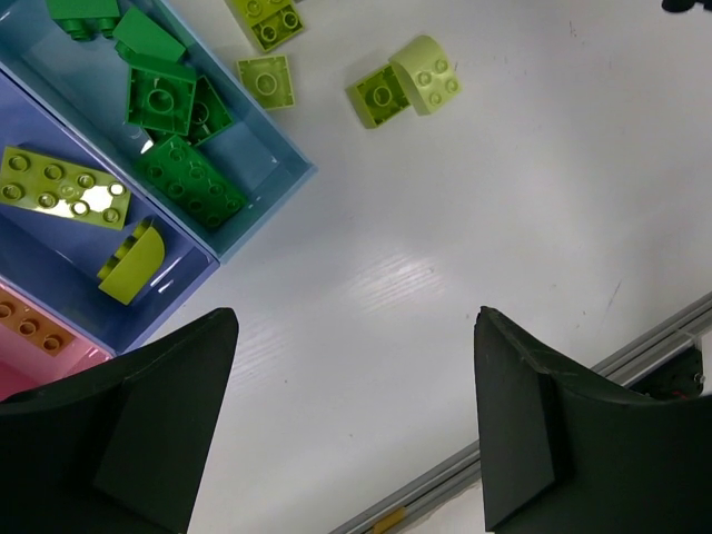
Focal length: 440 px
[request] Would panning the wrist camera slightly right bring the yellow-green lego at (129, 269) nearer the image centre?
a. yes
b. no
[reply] b
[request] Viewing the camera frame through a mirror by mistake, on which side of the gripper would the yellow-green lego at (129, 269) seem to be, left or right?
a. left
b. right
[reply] b
